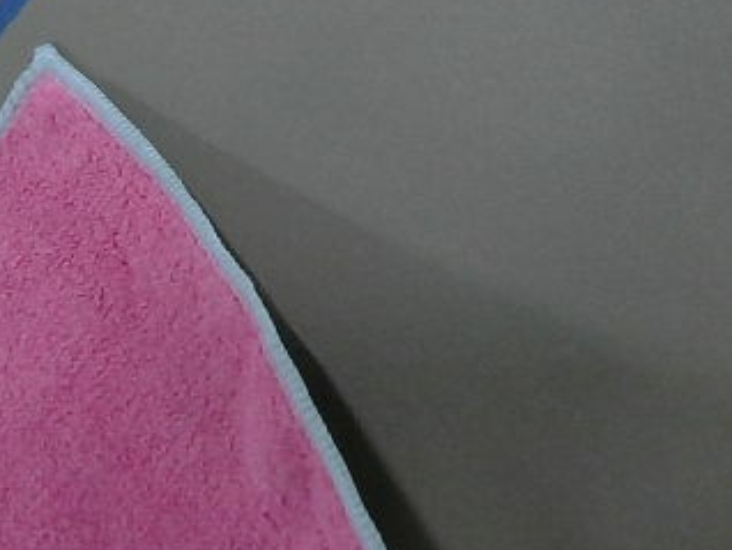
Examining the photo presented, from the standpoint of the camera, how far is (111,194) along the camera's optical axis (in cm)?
28.9

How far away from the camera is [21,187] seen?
30.5cm

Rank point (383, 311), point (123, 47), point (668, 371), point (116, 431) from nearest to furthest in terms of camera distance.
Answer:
1. point (668, 371)
2. point (383, 311)
3. point (116, 431)
4. point (123, 47)

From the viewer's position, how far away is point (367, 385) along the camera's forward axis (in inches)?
10.00

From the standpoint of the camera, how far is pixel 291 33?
0.276m

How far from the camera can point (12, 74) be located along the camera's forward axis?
0.318 m

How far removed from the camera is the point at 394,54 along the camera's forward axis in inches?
10.32

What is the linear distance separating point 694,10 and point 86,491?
0.620 feet

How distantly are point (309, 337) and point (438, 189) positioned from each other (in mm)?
48

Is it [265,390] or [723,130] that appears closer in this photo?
[723,130]

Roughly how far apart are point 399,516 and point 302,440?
0.028m

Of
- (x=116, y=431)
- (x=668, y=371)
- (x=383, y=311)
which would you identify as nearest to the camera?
(x=668, y=371)

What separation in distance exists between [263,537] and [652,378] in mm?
96

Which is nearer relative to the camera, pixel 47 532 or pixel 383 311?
pixel 383 311

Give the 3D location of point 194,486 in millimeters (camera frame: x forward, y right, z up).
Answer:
(262, -42, -51)

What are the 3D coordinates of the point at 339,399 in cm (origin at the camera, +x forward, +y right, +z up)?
(25.7, -0.6, -2.9)

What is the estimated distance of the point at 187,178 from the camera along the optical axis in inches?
11.19

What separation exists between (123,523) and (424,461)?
0.264 ft

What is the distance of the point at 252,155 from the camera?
10.89 inches

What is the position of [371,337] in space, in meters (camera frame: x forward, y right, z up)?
(0.255, 0.001, -0.015)

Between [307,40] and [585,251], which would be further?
[307,40]

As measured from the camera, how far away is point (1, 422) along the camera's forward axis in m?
0.294

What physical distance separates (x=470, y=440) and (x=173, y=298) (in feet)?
0.281
